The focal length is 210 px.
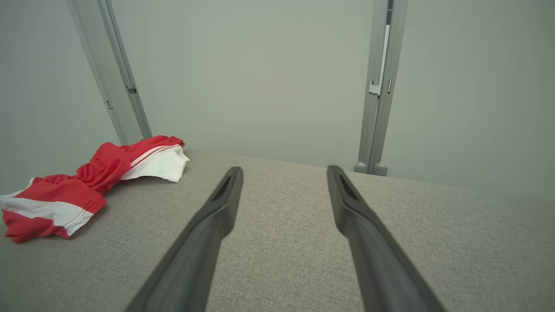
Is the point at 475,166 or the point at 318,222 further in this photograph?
the point at 475,166

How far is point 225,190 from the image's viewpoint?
92mm

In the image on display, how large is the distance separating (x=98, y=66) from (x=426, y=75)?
104.9 cm

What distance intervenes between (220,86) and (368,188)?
22.74 inches

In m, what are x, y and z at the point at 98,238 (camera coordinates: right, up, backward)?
(-0.240, -0.112, -0.278)

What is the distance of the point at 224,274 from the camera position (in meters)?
0.22

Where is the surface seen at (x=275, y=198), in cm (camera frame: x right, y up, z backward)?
(-0.2, -6.7, -32.8)

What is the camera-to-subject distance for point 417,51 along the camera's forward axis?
0.50 m

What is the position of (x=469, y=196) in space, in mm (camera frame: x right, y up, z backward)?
(300, -65, -323)

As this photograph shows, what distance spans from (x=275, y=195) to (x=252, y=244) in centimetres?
9.8

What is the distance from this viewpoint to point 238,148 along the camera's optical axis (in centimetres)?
80.3

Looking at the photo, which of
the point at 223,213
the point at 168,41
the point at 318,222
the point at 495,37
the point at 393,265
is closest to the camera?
the point at 393,265

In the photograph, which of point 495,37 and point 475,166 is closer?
point 495,37

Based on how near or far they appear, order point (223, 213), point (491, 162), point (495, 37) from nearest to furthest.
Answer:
point (223, 213), point (495, 37), point (491, 162)

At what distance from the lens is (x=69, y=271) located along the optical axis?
0.24 m

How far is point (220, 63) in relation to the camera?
68.1 cm

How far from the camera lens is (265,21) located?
1.922 feet

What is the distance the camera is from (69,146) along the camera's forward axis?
689 millimetres

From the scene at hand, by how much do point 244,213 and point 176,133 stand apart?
709mm

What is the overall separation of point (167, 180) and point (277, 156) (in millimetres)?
419

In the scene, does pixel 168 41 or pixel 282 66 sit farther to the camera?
pixel 168 41

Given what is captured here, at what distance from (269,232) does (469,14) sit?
609 mm

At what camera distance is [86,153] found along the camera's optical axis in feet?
2.40
